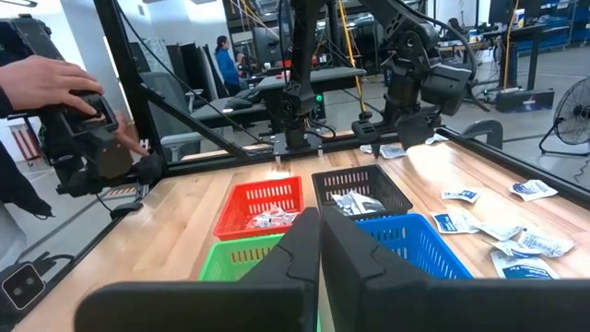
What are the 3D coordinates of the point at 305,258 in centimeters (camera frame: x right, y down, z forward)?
(0.3, 2.0, 6.6)

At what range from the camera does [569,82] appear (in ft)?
12.163

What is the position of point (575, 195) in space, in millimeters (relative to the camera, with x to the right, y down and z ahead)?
(386, 38, 406)

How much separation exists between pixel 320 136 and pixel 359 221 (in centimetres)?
47.0

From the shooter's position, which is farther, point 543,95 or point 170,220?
point 543,95

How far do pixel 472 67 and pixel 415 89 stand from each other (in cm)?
9.4

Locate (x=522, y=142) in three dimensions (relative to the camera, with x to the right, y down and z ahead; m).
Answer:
(2.125, -0.230, 2.752)

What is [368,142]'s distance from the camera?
62.1cm

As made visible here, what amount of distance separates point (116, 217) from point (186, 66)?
2.174 metres

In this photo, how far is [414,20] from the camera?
1.614 feet

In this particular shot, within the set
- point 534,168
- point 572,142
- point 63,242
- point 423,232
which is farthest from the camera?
point 572,142

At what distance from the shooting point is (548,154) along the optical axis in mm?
2462

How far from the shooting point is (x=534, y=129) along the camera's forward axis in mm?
3001

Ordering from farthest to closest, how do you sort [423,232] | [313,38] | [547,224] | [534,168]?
[313,38] > [534,168] > [547,224] > [423,232]

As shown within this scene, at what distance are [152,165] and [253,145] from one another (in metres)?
0.288

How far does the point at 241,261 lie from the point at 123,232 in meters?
0.309

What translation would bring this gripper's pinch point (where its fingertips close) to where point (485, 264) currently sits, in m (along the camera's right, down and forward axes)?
(0.201, 0.088, 0.217)

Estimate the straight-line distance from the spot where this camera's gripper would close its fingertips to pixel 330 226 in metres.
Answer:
0.023

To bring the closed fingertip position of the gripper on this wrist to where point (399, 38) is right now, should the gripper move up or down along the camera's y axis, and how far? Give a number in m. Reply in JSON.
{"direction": "up", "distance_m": 0.240}

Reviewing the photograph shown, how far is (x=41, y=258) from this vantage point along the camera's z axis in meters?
0.451

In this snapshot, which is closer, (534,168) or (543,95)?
(534,168)

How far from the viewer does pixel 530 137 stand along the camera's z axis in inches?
110.71

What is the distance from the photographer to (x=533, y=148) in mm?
2588

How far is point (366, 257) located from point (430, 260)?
27.7cm

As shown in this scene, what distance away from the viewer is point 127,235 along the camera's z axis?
0.516m

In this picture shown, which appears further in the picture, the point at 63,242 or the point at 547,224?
the point at 63,242

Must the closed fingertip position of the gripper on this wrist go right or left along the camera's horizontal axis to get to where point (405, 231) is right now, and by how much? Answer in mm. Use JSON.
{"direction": "right", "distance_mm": 115}
